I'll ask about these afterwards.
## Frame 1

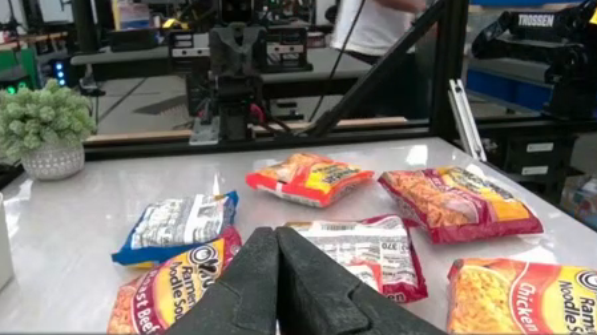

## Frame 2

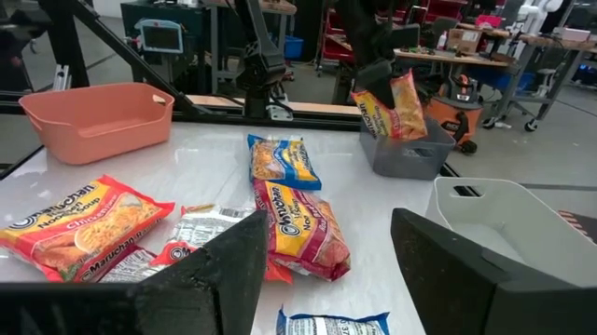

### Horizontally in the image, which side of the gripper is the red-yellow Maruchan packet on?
left

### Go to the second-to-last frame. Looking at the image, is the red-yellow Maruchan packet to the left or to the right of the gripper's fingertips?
right

